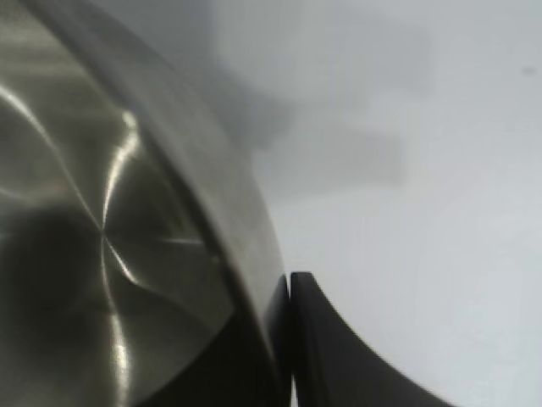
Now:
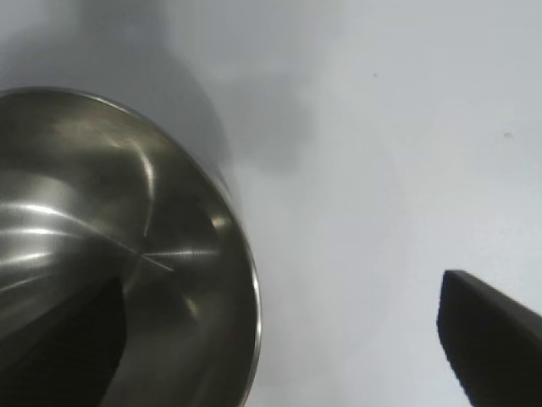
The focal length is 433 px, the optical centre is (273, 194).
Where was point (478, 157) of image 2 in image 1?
[498, 105]
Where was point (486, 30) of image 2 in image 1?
out of view
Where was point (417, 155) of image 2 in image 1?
[411, 103]
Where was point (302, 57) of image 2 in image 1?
out of view
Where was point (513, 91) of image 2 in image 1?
out of view
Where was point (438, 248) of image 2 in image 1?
[437, 233]
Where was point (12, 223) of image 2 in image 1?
out of view
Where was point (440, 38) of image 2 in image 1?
out of view
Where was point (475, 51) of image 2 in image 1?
out of view
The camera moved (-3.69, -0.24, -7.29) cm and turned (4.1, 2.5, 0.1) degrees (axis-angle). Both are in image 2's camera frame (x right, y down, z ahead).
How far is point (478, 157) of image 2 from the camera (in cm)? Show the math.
In image 1: (498, 105)
Lens distortion: small
Without the rotation = (498, 105) rotated by (-4.1, -2.5, -0.1) degrees = (472, 138)
Parallax in y = 138 - 157 = -19 px
Pixels from centre = 138 - 194 = -56 px
Depth = (focal length * move down - pixels from centre * move ahead) / parallax = (433 * (-0.24) - (-56) * (-7.29)) / (-19) = (-103.92 - 408.24) / (-19) = -512.16 / (-19) = 27.0 cm
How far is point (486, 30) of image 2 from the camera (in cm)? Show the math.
In image 1: out of view, so can't triangulate
Estimated depth: about 26.8 cm
